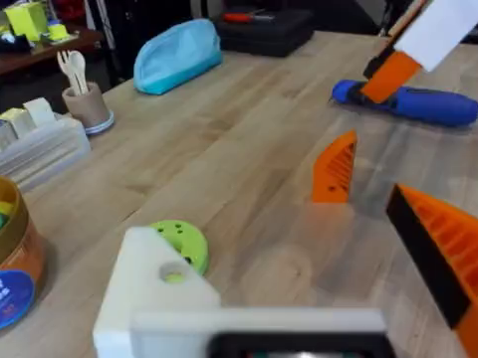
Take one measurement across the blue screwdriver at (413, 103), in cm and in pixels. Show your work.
Physical size ≈ 4.3 cm
Opposite edges: (412, 118), (416, 89)
Apparent size = √((416 - 412)² + (118 - 89)²) = 29 px
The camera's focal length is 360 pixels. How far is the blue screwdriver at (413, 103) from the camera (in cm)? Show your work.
Distance = focal length × physical size / apparent size = 360 × 4.3 / 29 = 53.4 cm
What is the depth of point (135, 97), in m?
0.705
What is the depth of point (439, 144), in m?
0.493
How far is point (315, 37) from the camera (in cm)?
88.3
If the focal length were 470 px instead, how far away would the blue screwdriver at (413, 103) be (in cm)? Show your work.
Distance = focal length × physical size / apparent size = 470 × 4.3 / 29 = 69.7 cm
